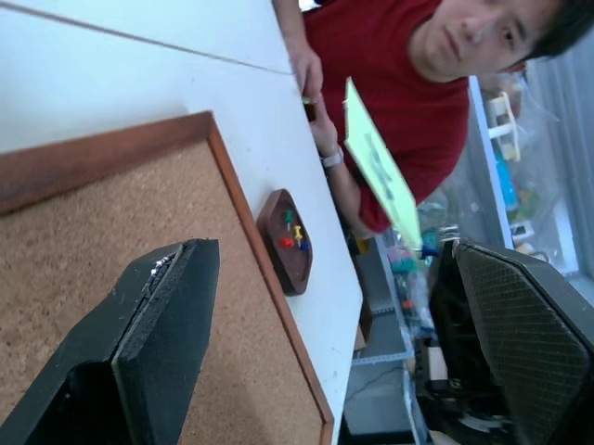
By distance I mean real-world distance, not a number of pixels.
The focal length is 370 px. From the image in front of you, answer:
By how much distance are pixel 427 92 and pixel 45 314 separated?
81.6cm

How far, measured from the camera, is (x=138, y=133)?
0.18 meters

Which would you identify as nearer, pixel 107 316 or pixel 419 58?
pixel 107 316

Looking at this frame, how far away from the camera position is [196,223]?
0.22m

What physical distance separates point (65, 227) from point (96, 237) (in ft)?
0.05

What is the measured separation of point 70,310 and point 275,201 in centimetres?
24.1

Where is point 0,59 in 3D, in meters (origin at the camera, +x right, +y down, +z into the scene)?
(-0.113, -0.063, 0.137)

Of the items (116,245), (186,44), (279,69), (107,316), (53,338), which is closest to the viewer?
(107,316)

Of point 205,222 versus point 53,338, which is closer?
point 53,338

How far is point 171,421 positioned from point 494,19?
0.73 meters

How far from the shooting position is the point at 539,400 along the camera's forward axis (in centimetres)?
6.8

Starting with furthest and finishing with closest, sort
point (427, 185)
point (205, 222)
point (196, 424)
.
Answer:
point (427, 185), point (205, 222), point (196, 424)

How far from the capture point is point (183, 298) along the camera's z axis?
74 millimetres

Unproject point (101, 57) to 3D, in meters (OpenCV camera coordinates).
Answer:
(-0.101, -0.087, 0.187)

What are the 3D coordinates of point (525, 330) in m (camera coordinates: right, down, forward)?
(0.045, 0.021, 0.072)

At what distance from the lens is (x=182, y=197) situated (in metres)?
0.21

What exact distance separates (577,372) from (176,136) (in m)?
0.21

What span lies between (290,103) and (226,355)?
16.40 inches

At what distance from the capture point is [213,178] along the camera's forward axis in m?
0.25

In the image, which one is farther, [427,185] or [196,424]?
[427,185]

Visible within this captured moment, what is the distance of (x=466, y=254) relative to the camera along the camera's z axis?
0.320ft

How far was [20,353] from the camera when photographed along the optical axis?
116mm

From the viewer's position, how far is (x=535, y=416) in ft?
0.23
